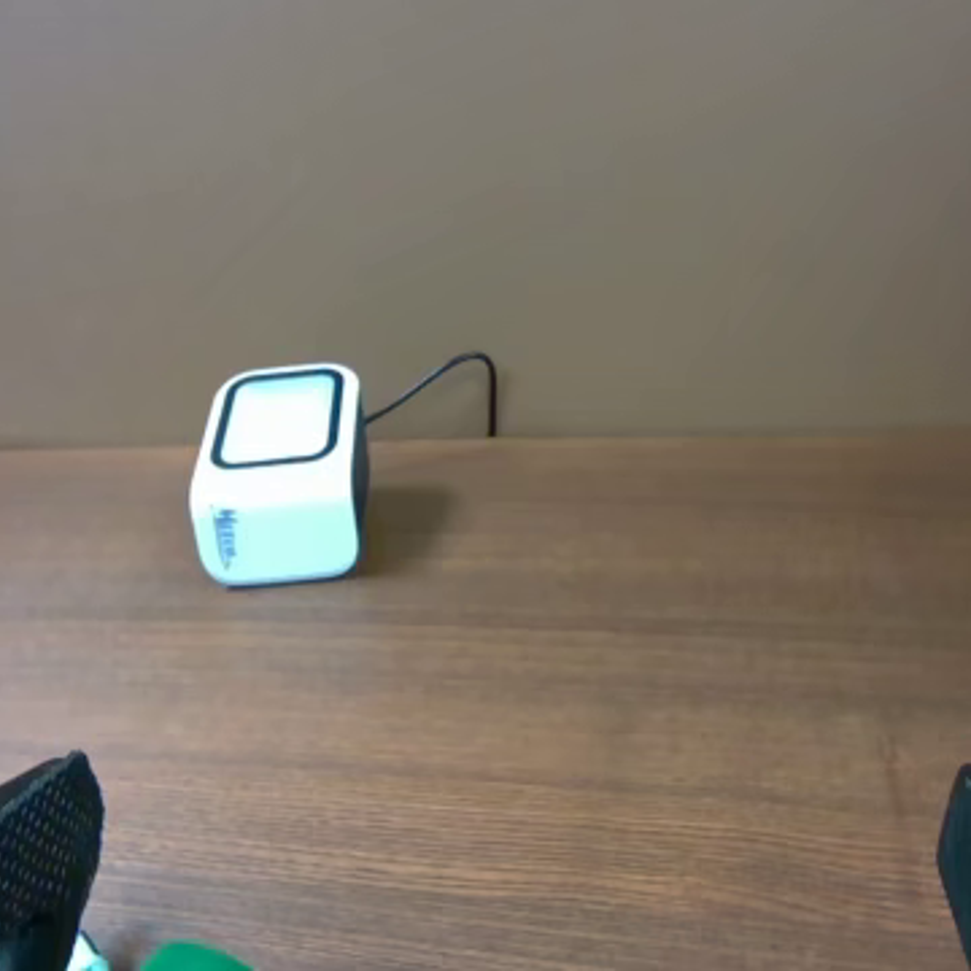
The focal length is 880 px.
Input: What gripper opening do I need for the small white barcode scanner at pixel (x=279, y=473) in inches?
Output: 3.7 in.
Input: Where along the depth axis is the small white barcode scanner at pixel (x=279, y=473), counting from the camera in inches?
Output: 18.6 in.
